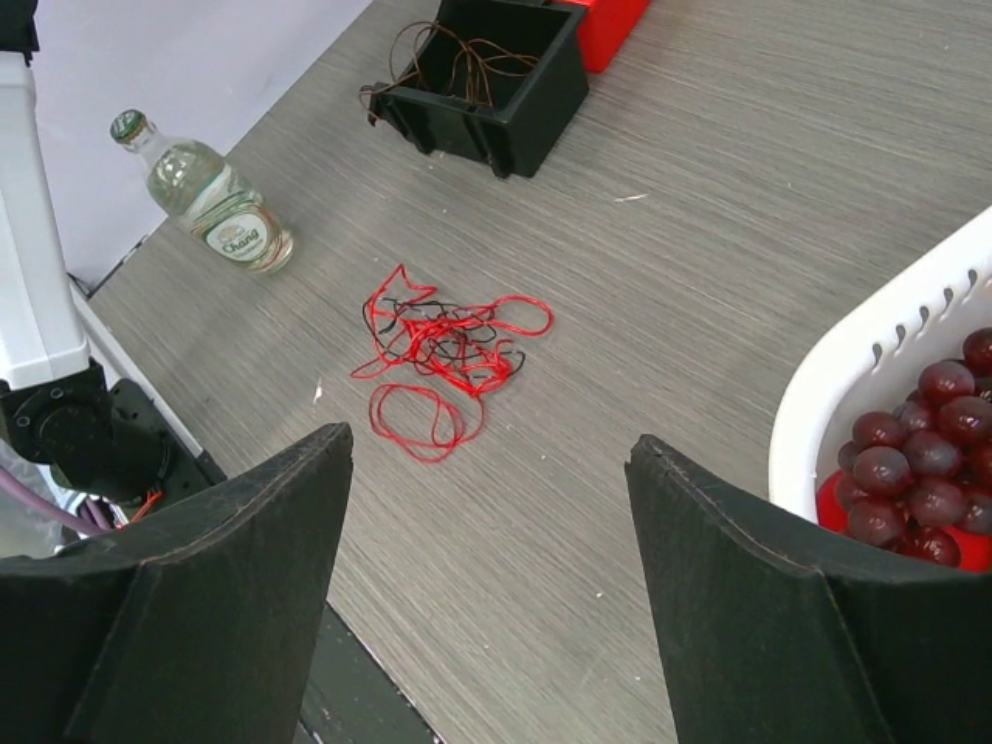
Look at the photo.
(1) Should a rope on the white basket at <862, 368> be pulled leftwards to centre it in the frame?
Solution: yes
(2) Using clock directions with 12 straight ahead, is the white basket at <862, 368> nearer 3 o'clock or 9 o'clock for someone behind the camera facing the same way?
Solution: 3 o'clock
